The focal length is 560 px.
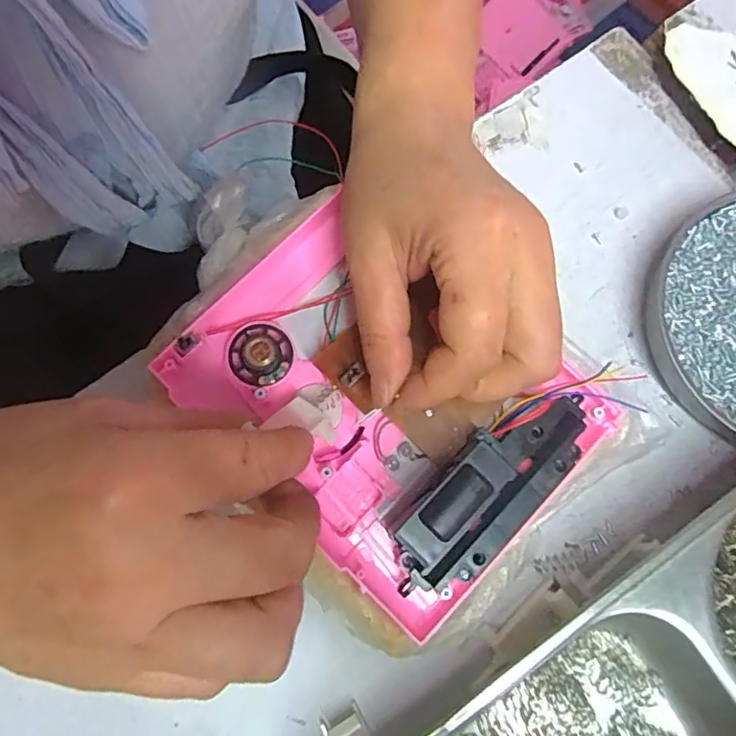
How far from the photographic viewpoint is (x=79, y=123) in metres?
0.221

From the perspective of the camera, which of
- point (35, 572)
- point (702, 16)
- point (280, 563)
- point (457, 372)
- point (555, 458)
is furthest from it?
point (702, 16)

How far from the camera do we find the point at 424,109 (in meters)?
0.218

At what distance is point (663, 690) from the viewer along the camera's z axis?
250 mm

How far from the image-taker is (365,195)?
210 mm

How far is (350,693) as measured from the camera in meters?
0.260

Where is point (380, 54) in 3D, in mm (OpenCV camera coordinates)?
(5, -127, 228)

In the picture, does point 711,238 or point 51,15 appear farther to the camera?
point 711,238

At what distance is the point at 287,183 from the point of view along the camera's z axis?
1.276 feet

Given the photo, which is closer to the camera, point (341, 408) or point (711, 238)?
point (341, 408)

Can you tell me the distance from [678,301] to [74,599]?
0.963 feet

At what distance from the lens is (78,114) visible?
0.218 metres

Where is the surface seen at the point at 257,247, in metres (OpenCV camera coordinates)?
(-0.052, -0.057, 0.266)

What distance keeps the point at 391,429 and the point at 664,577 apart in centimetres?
12.7

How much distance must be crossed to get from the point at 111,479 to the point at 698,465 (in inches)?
10.69

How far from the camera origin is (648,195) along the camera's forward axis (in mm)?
315

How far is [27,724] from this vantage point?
25.4cm

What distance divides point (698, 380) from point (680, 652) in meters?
0.126

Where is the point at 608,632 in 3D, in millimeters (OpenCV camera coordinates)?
(109, 120, 255)

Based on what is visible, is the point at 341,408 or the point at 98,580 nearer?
the point at 98,580

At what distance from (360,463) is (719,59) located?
0.301 m

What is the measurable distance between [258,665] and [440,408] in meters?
0.128

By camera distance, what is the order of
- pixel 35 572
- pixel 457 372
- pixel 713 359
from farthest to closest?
pixel 713 359 → pixel 457 372 → pixel 35 572
